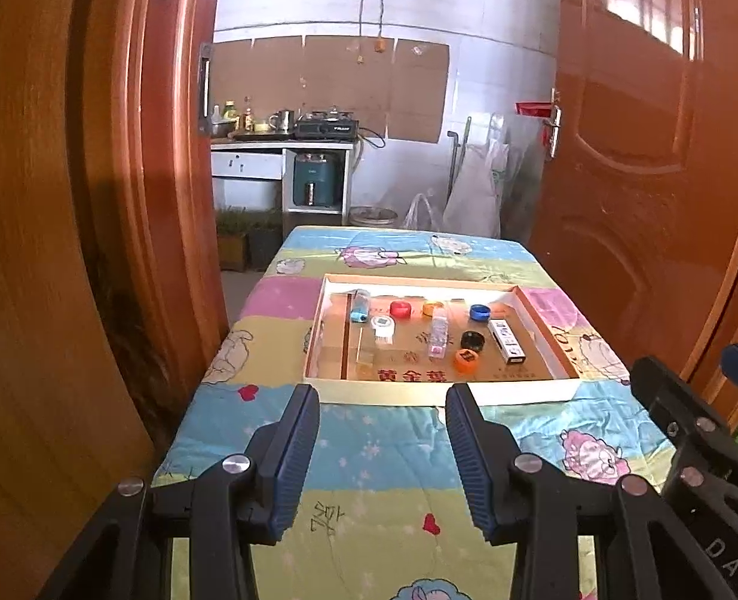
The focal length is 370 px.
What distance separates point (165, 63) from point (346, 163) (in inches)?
62.40

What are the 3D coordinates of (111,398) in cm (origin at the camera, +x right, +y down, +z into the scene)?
(-20.5, 7.8, 23.1)

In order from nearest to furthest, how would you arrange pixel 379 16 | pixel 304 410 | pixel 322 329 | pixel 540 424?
pixel 304 410 → pixel 540 424 → pixel 322 329 → pixel 379 16

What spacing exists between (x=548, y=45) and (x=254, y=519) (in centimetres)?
270.0

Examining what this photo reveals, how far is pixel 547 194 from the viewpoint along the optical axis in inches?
44.13

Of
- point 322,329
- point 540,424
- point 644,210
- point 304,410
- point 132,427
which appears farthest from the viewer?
point 644,210

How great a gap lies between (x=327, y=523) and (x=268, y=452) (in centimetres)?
20.6

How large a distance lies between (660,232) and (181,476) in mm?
902

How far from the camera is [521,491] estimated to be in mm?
71

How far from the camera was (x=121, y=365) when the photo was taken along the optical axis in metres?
0.258

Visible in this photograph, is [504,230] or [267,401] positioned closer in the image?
[267,401]

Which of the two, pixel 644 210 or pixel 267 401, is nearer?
pixel 267 401

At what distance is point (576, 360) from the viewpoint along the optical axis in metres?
0.436

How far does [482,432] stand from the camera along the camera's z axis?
0.302 ft

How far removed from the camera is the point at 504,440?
88mm

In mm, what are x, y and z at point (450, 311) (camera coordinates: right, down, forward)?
(119, 16, 524)

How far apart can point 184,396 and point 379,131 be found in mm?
2122

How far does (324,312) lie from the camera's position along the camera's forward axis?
1.636 feet

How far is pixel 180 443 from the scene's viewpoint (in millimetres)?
290

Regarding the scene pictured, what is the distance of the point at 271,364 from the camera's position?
0.402 metres

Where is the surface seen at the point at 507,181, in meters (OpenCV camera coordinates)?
(0.703, -0.604, 1.711)

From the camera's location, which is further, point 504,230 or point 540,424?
point 504,230

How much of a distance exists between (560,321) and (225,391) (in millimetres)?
489
